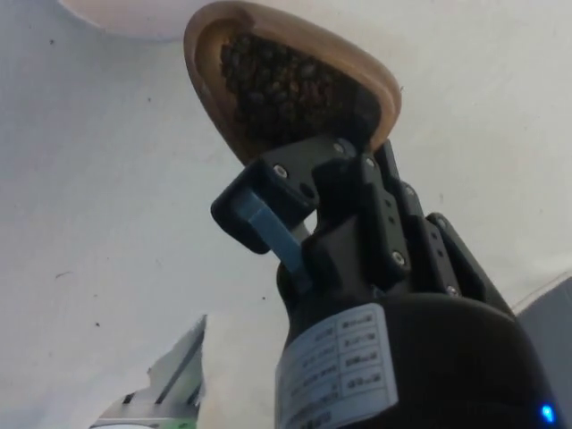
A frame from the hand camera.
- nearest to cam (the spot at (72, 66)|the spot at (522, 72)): the spot at (72, 66)
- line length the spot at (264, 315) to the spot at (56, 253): 22cm
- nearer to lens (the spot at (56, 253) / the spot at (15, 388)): the spot at (56, 253)
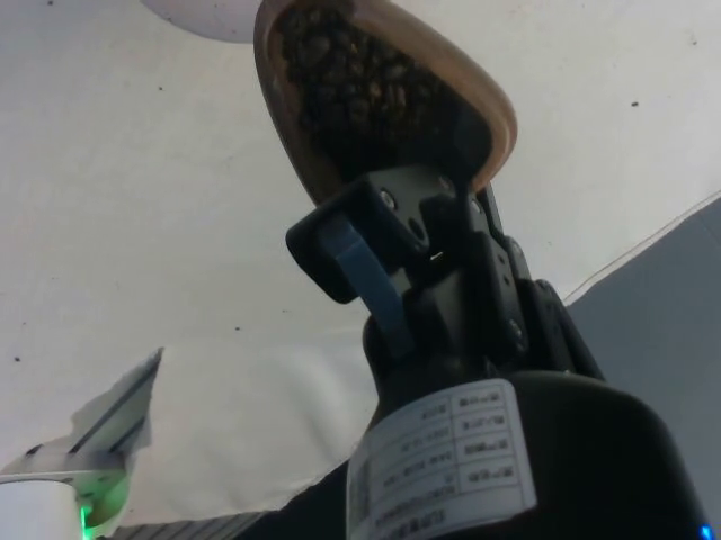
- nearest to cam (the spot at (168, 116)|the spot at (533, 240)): the spot at (168, 116)
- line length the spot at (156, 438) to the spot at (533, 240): 42cm
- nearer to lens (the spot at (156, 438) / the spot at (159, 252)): the spot at (159, 252)
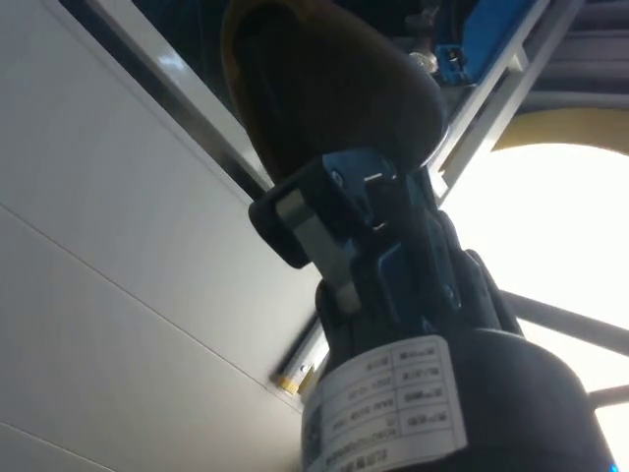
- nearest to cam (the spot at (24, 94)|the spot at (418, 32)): the spot at (24, 94)
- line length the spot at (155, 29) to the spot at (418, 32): 121cm
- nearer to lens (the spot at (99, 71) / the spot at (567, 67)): the spot at (99, 71)
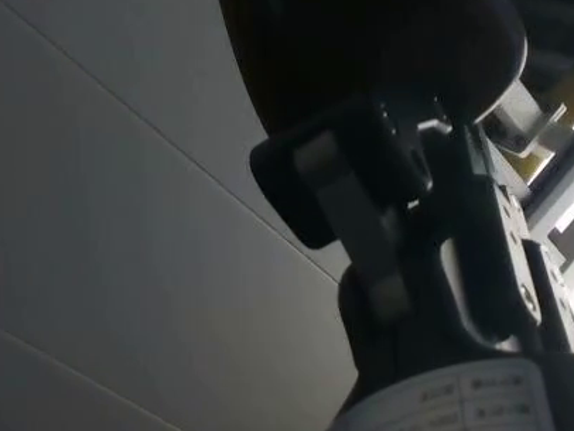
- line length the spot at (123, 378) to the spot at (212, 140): 41cm
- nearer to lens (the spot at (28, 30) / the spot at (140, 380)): the spot at (28, 30)
